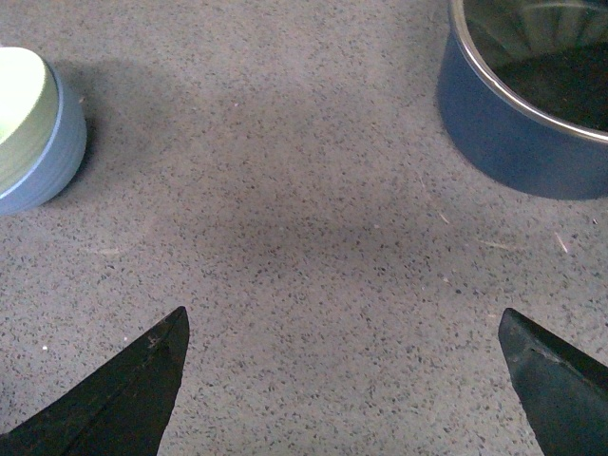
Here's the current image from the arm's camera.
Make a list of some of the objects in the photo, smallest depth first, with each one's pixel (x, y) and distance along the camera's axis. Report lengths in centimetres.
dark blue pot: [515, 143], 20.3 cm
light blue bowl: [62, 156], 27.2 cm

